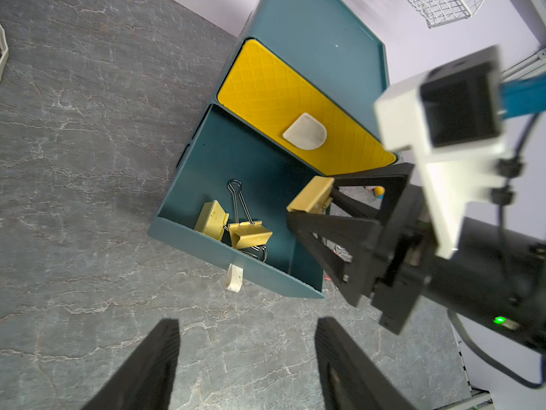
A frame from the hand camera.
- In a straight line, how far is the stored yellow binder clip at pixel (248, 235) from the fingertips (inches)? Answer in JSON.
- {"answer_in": 7.6}
